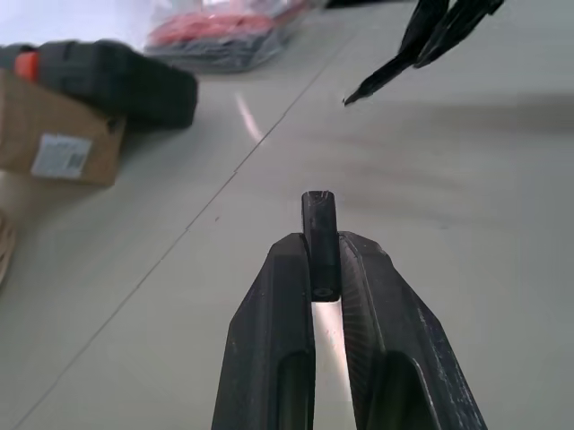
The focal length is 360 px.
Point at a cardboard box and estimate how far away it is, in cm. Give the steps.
Pixel: (56, 124)
Edge pixels: (47, 177), (63, 95)
Size in pixels = sqrt((63 - 47)^2 + (177 - 95)^2) = 84 px
True size: about 8.0 cm
Depth = focal length * true size / size in pixels = 360 * 8.0 / 84 = 34.3 cm
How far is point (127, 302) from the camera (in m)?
0.27
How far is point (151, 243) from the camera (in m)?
0.31
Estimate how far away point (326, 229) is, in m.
0.10
